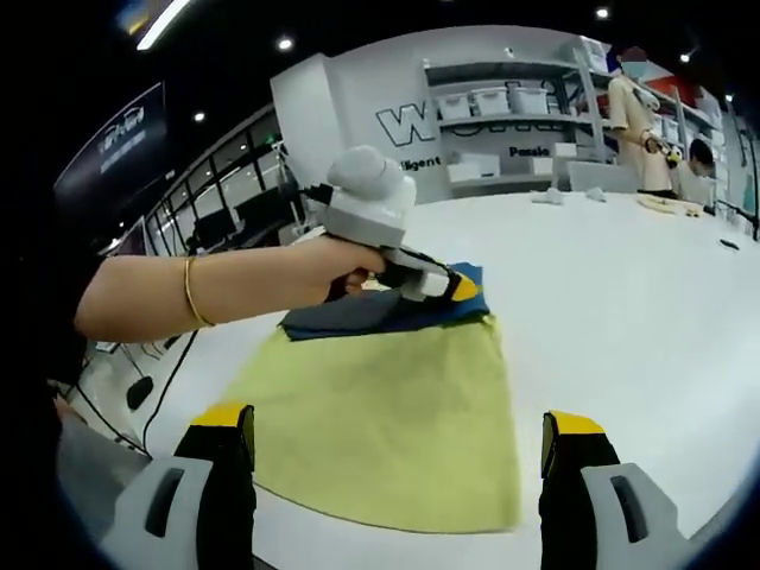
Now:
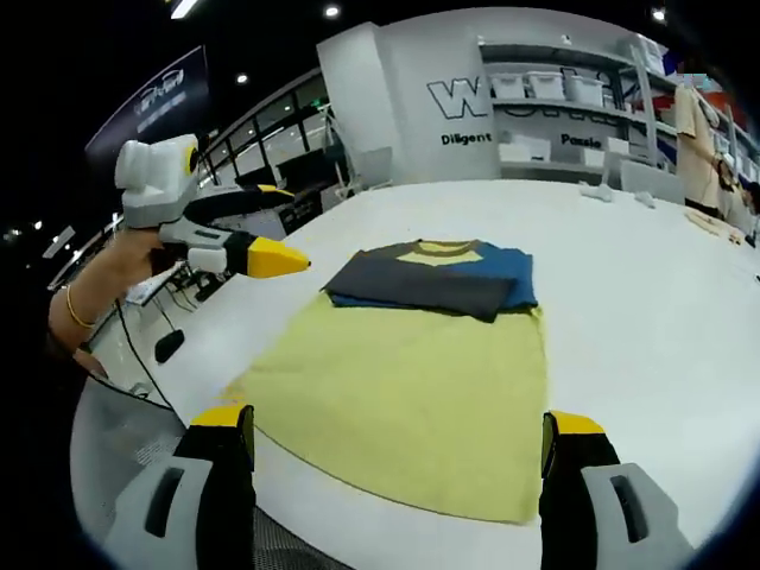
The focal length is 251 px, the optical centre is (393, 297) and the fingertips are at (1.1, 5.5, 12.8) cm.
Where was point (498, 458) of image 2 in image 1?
[465, 471]
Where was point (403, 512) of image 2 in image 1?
[379, 534]
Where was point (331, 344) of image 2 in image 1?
[291, 377]
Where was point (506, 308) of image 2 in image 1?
[459, 319]
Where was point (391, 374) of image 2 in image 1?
[351, 399]
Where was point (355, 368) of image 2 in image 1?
[315, 398]
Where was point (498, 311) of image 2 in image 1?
[451, 324]
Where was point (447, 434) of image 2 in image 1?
[410, 451]
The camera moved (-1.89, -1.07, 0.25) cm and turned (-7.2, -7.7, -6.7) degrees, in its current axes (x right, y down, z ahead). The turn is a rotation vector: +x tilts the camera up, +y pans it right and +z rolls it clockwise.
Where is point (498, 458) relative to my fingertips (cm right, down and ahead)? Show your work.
Match in image 1: (465, 471)
Lens distortion: too large to triangulate
Depth ≈ 15.8 cm
Right of the camera ≈ 8.4 cm
Down from the camera ≈ 12.9 cm
From the fingertips = (right, down, depth) − fingertips = (8.4, 12.9, 15.8) − (1.1, 5.5, 12.8) = (7.3, 7.4, 3.0) cm
Would closing now pinch that exact spot? no
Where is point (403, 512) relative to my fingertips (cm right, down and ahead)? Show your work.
Match in image 1: (379, 534)
Lens distortion: too large to triangulate
Depth ≈ 13.9 cm
Right of the camera ≈ 0.7 cm
Down from the camera ≈ 16.4 cm
From the fingertips = (right, down, depth) − fingertips = (0.7, 16.4, 13.9) − (1.1, 5.5, 12.8) = (-0.4, 10.9, 1.1) cm
Would closing now pinch that exact spot? no
